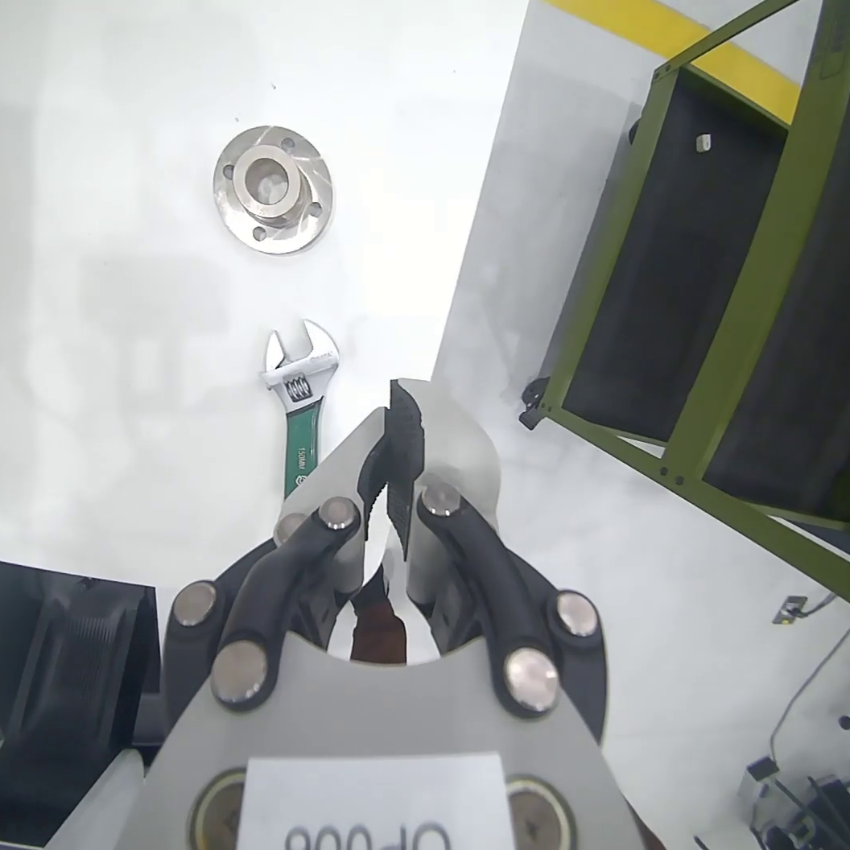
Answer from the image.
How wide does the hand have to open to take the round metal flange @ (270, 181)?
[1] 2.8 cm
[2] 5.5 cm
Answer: 2
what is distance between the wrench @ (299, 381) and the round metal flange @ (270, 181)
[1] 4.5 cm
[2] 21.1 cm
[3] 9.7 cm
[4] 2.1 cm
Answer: 3
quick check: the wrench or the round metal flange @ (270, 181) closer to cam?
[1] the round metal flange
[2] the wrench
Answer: 1
